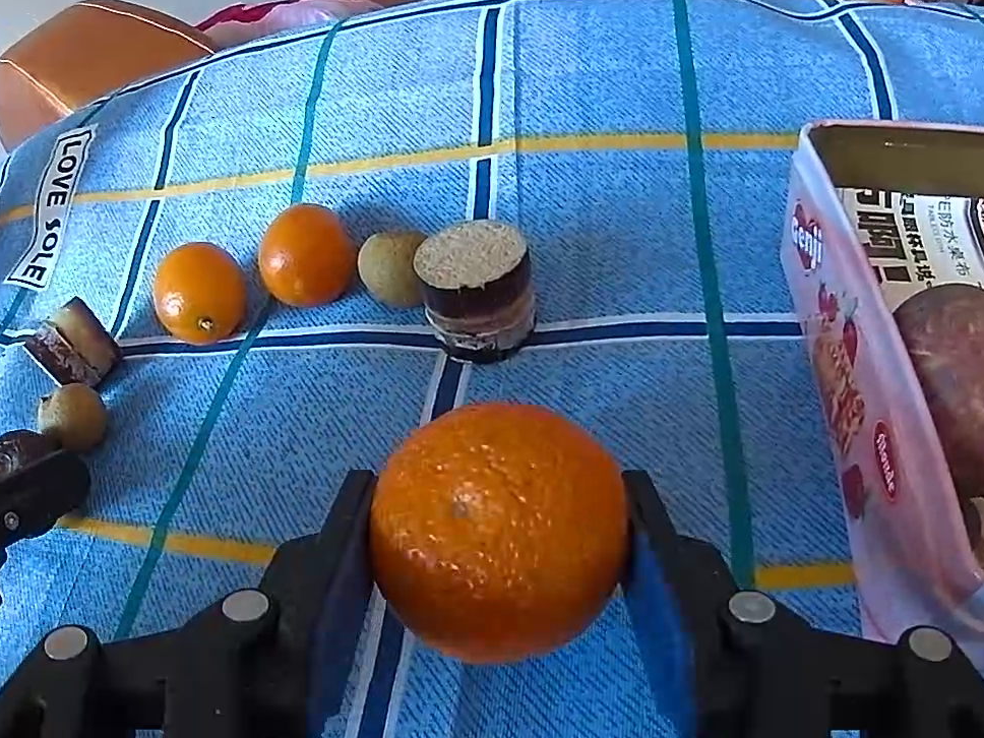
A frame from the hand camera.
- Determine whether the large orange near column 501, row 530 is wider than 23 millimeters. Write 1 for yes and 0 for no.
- 1
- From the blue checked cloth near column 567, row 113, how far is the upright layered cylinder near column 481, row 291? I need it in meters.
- I'd say 0.096 meters.
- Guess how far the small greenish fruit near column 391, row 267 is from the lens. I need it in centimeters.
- I'd estimate 19.3 centimeters.
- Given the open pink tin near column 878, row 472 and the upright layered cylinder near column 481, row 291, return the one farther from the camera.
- The upright layered cylinder.
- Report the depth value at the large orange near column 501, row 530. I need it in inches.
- The large orange near column 501, row 530 sits about 3.6 inches away.
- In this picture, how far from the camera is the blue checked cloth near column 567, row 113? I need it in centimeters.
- It's roughly 22.4 centimeters from the lens.
